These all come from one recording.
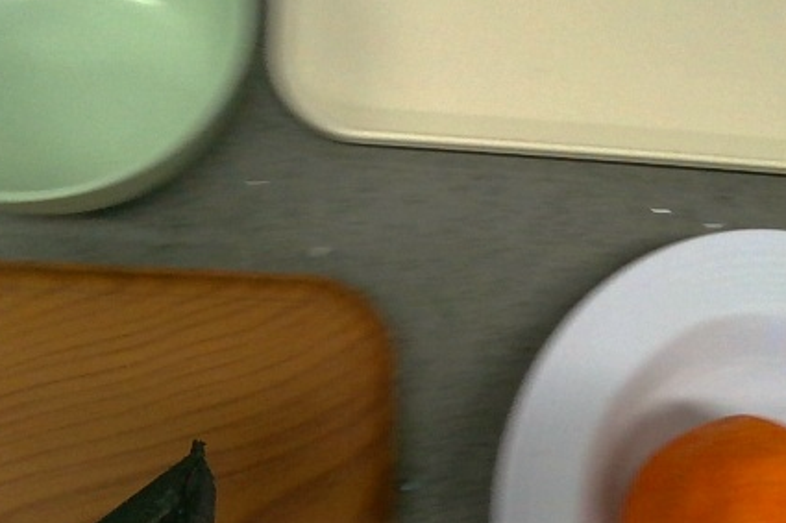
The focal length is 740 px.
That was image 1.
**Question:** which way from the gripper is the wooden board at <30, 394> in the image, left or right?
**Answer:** left

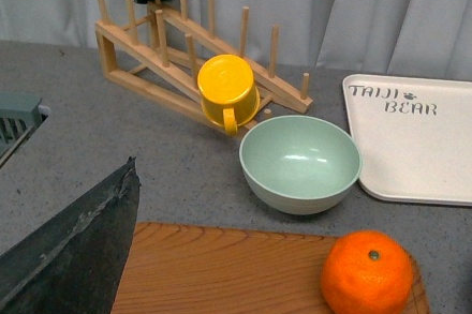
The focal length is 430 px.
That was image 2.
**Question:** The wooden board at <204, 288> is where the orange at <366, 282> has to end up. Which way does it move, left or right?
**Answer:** left

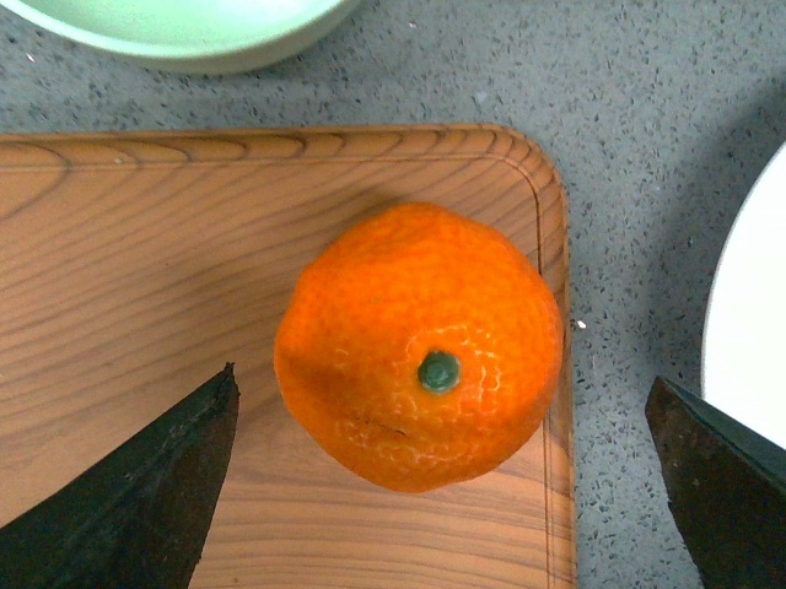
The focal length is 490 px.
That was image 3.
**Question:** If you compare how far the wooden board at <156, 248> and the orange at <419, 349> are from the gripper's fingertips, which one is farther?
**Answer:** wooden board

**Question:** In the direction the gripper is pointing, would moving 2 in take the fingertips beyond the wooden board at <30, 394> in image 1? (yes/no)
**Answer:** No.

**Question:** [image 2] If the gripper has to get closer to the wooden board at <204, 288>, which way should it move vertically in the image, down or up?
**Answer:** down

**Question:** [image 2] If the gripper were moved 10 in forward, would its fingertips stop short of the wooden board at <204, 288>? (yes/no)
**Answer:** No.

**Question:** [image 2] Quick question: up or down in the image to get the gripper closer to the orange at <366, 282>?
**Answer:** down

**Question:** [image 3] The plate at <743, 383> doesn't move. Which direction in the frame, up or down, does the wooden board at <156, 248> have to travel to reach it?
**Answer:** down

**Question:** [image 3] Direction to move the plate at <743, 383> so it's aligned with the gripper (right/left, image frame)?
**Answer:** left

